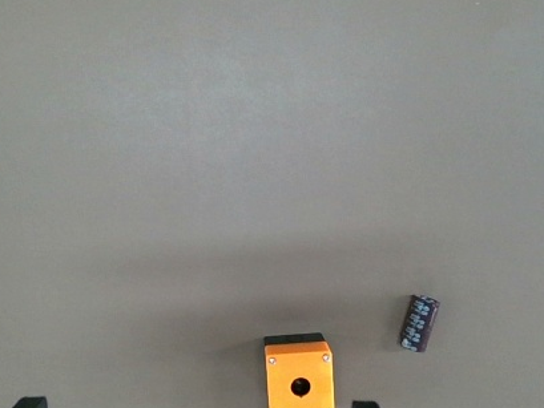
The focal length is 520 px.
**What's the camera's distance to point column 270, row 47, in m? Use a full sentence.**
In camera coordinates, point column 270, row 47 has a depth of 0.586 m.

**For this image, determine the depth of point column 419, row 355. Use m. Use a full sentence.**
From the lens, point column 419, row 355 is about 0.628 m away.

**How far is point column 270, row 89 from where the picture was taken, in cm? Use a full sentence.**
The depth of point column 270, row 89 is 59.0 cm.

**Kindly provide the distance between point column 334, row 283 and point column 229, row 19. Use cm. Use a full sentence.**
The direct distance between point column 334, row 283 and point column 229, row 19 works out to 32.6 cm.

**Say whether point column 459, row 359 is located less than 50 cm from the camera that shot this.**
No.

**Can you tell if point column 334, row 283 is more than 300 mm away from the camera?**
Yes.

